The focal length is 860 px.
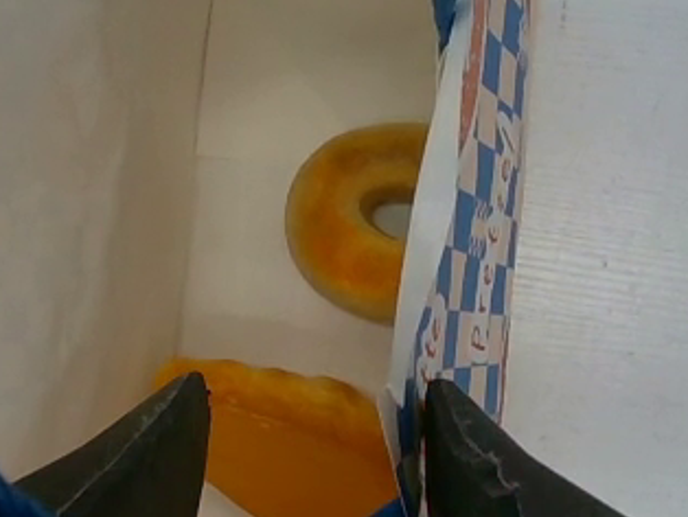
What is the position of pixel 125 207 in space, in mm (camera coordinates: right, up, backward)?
(-81, 19, -321)

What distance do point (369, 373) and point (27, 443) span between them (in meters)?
0.162

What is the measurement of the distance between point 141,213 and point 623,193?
211 mm

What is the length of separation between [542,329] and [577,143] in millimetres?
86

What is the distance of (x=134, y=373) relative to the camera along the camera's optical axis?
1.160 feet

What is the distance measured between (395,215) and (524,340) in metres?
0.083

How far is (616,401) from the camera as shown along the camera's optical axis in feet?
1.247

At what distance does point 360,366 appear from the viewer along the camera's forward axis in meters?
0.387

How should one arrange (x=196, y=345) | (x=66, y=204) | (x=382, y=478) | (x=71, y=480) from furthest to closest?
1. (x=196, y=345)
2. (x=382, y=478)
3. (x=66, y=204)
4. (x=71, y=480)

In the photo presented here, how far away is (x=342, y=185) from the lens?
36.5 cm

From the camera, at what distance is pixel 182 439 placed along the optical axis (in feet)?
0.417

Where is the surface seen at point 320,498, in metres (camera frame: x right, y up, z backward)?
(-0.010, -0.104, -0.366)

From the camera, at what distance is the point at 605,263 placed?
38.5cm

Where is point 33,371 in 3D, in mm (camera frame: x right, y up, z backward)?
(-98, -36, -269)

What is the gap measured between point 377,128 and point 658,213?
0.432 feet

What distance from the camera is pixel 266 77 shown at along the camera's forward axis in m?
0.403

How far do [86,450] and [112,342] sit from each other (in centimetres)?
22.7

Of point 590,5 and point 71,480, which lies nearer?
point 71,480

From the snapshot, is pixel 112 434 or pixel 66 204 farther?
pixel 66 204

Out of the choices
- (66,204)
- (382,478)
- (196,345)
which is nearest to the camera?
(66,204)

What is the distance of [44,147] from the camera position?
256 mm

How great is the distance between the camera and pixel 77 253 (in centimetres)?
28.6

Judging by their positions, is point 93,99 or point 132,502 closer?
point 132,502
